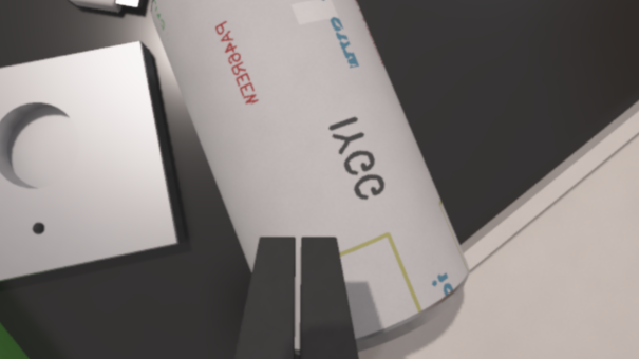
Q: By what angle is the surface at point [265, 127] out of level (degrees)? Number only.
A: 17
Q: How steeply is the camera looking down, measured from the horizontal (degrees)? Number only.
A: 87
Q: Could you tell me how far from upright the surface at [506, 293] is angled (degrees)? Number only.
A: 90
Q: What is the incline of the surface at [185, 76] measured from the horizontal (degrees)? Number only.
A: 59
